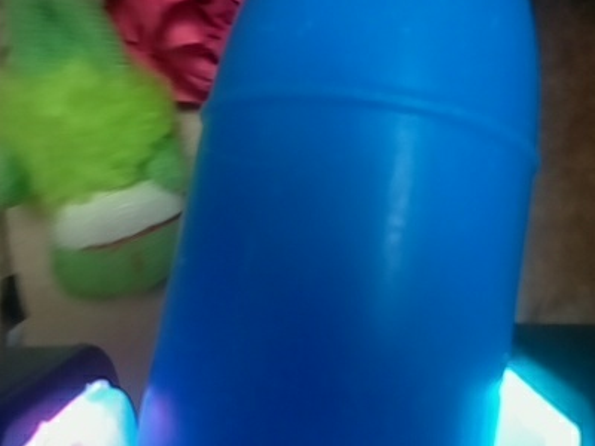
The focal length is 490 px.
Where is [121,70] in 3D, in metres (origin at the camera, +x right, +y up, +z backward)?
(-0.039, 0.034, -0.106)

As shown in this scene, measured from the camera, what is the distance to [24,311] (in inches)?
5.25

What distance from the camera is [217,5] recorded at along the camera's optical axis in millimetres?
106

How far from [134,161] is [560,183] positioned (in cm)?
13.2

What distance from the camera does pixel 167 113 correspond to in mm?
112

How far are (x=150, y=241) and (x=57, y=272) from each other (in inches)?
1.01

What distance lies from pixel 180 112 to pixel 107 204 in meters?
0.043

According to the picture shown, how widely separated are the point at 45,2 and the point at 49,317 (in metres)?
0.084

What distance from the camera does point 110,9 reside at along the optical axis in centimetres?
10.6

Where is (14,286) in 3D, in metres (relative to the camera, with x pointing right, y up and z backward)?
(-0.079, -0.018, -0.132)

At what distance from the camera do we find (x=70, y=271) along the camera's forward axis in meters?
0.113

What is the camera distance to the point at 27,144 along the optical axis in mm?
100

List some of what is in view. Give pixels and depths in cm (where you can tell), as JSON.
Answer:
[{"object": "green plush", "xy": [82, 158], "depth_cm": 10.4}, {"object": "blue bottle", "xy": [365, 243]}]

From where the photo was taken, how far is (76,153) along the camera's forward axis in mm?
103

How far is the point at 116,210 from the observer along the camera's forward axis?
0.358 ft
